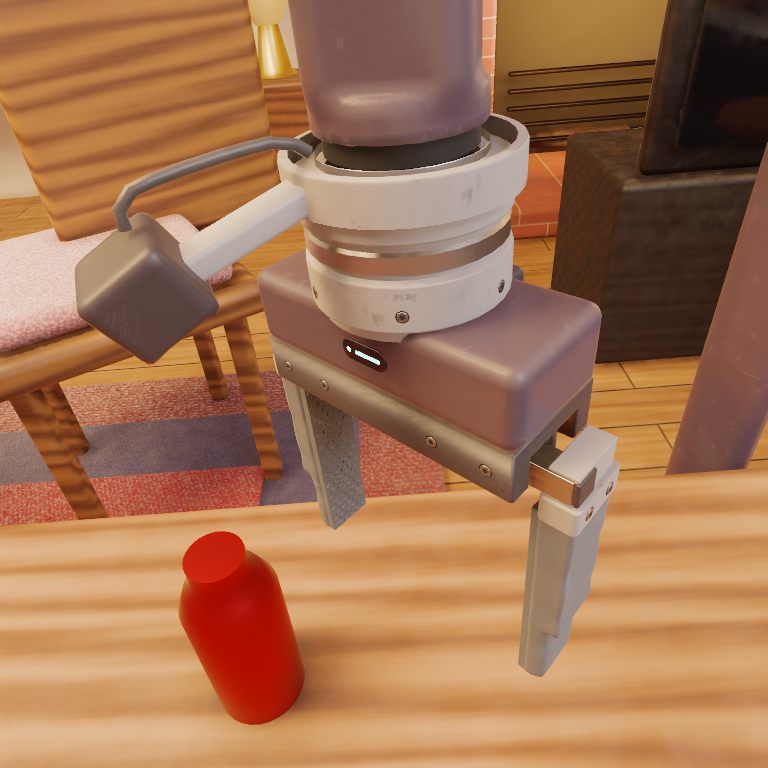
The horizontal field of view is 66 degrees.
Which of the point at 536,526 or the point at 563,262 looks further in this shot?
the point at 563,262

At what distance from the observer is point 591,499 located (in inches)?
6.94

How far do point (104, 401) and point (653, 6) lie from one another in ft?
8.594

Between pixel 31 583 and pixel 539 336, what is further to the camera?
pixel 31 583

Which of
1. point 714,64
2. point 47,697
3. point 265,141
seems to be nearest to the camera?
point 265,141

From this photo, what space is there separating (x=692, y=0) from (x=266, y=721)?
138.7 cm

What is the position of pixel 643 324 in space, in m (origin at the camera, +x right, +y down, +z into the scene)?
(0.676, -0.155, 1.540)

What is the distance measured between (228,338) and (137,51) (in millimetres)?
519

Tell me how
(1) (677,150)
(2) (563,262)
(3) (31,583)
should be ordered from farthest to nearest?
(2) (563,262), (1) (677,150), (3) (31,583)

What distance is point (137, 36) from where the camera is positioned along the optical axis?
40.17 inches

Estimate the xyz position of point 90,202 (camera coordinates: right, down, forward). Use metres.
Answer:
(-0.549, -0.339, 1.106)

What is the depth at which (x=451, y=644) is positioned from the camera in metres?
0.541

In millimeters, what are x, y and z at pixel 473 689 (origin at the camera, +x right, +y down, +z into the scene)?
(77, 262, 508)

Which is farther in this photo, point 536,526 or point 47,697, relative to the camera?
point 47,697

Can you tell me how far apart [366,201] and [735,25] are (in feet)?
4.552

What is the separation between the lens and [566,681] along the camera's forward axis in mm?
508

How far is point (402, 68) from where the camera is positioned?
0.442ft

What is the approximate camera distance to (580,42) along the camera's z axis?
8.288ft

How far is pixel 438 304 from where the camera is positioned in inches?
6.35

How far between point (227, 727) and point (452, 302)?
48.1 centimetres

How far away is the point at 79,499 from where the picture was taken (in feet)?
3.538

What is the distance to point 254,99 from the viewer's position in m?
1.173

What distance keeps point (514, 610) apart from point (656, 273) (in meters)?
1.150
